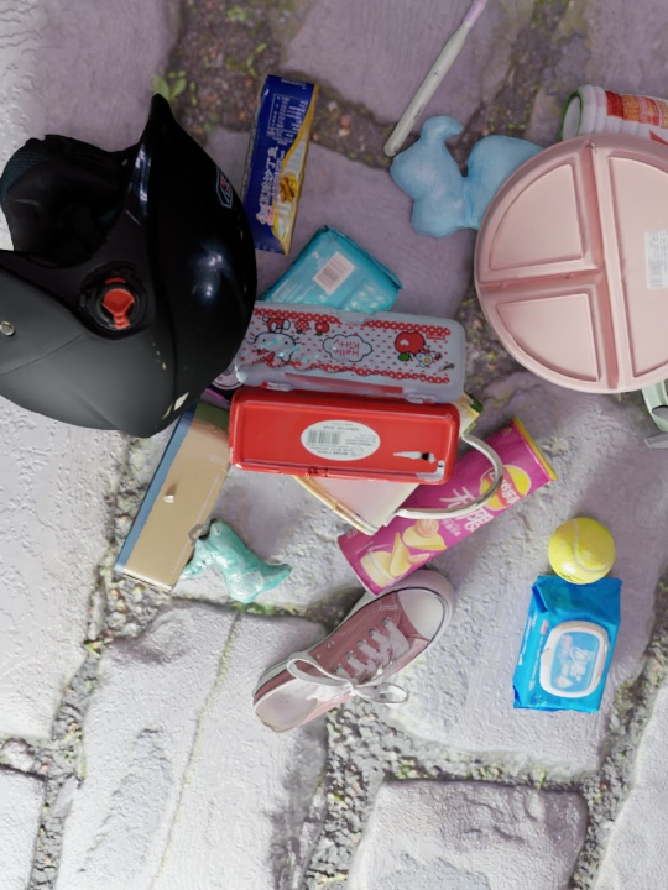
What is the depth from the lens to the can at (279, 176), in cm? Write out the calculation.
Opposite edges: (291, 80), (261, 251)
Actual span parallel to the image plane: about 14.9 cm
Span in the image = sqrt((291 - 261)^2 + (251 - 80)^2) = 174 px
Focal length: about 1140 px
Distance from the camera = focal length * actual span / span in the image = 1140 * 14.9 / 174 = 97.6 cm
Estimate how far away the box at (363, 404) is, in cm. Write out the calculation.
Opposite edges: (234, 394), (463, 394)
Actual span parallel to the image plane: about 19.9 cm
Span in the image = 463 - 234 = 229 px
Distance from the camera = focal length * actual span / span in the image = 1140 * 19.9 / 229 = 99.1 cm
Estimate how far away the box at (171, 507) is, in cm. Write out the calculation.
Opposite edges: (221, 407), (143, 583)
Actual span parallel to the image plane: about 17.7 cm
Span in the image = sqrt((221 - 143)^2 + (583 - 407)^2) = 193 px
Distance from the camera = focal length * actual span / span in the image = 1140 * 17.7 / 193 = 104.5 cm
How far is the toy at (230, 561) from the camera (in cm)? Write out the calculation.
Opposite edges: (196, 541), (270, 590)
Actual span parallel to the image plane: about 8.7 cm
Span in the image = sqrt((270 - 196)^2 + (590 - 541)^2) = 89 px
Distance from the camera = focal length * actual span / span in the image = 1140 * 8.7 / 89 = 111.4 cm
